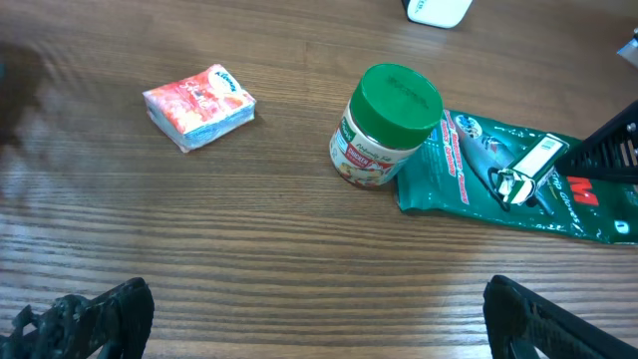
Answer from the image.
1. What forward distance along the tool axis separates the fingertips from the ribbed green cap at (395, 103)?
~15.9 centimeters.
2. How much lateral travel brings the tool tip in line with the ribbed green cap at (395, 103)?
5.4 centimeters to the right.
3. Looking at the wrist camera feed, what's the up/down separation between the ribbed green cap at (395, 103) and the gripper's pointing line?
2.0 centimeters up.
